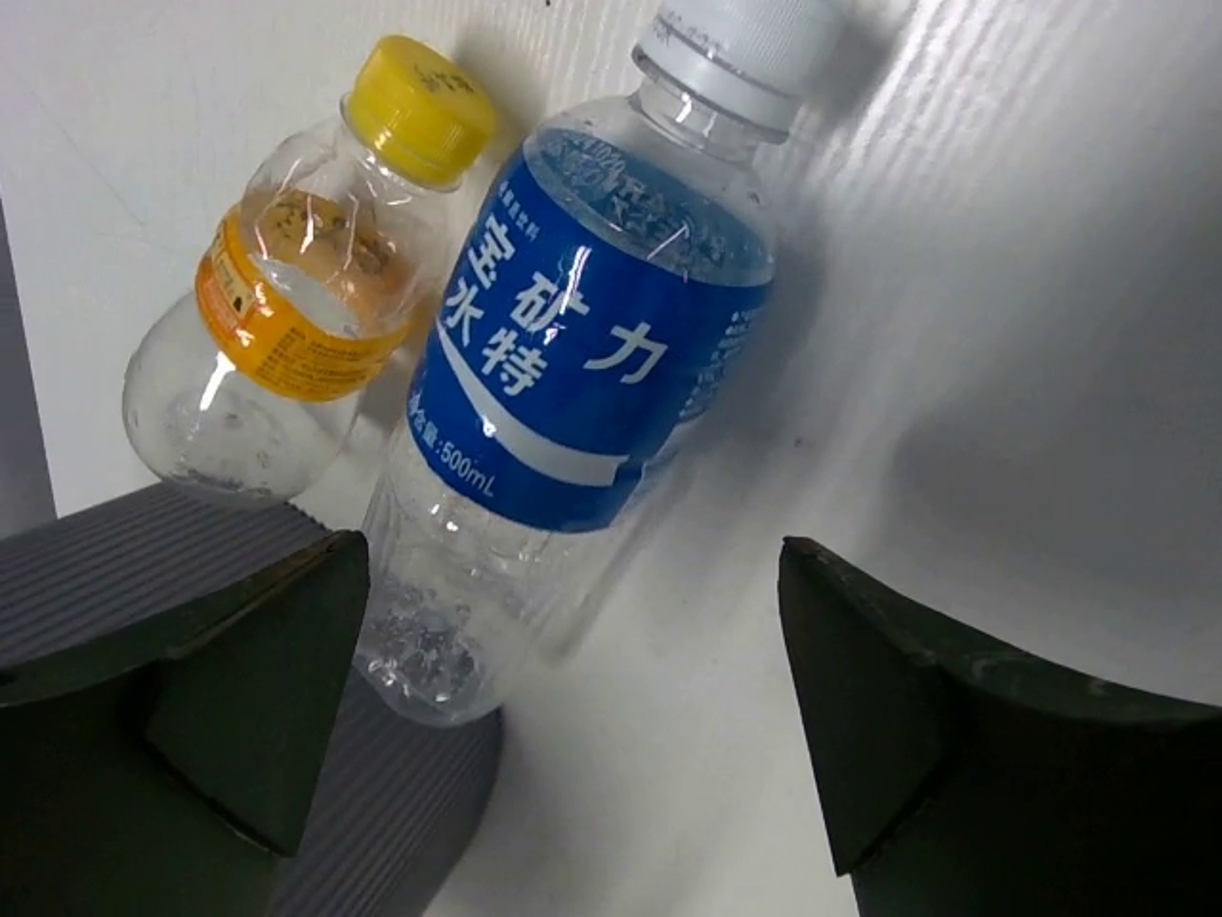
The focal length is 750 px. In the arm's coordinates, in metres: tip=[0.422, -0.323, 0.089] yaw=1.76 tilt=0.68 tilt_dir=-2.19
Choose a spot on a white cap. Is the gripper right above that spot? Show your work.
White cap: at (749, 56)
Spot straight below the gripper: (605, 519)
Offset right in the image ≈ 0.021 m
Offset up in the image ≈ 0.088 m
Image right, in the arm's axes = (cos(yaw), sin(yaw)) = (cos(1.76), sin(1.76)) = (-0.188, 0.982)
Image up, in the arm's axes = (-sin(yaw), cos(yaw)) = (-0.982, -0.188)
Move = offset right * image right + offset up * image up = 0.021 * (-0.188, 0.982) + 0.088 * (-0.982, -0.188) = (-0.090, 0.004) m
New position = tip + move = (0.422, -0.323) + (-0.090, 0.004) = (0.332, -0.319) m
Length of the move = sqrt((-0.090)^2 + 0.004^2) = 0.090 m
Lined up (within 0.02 m)? 0.090 >= 0.02, so no
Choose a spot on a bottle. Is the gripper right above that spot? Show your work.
Bottle: at (325, 268)
Spot straight below the gripper: (605, 519)
Offset right in the image ≈ -0.085 m
Offset up in the image ≈ 0.046 m
Image right, in the arm's axes = (cos(yaw), sin(yaw)) = (cos(1.76), sin(1.76)) = (-0.188, 0.982)
Image up, in the arm's axes = (-sin(yaw), cos(yaw)) = (-0.982, -0.188)
Move = offset right * image right + offset up * image up = -0.085 * (-0.188, 0.982) + 0.046 * (-0.982, -0.188) = (-0.029, -0.092) m
New position = tip + move = (0.422, -0.323) + (-0.029, -0.092) = (0.393, -0.415) m
Length of the move = sqrt((-0.029)^2 + (-0.092)^2) = 0.096 m
Lined up (within 0.02 m)? 0.096 >= 0.02, so no
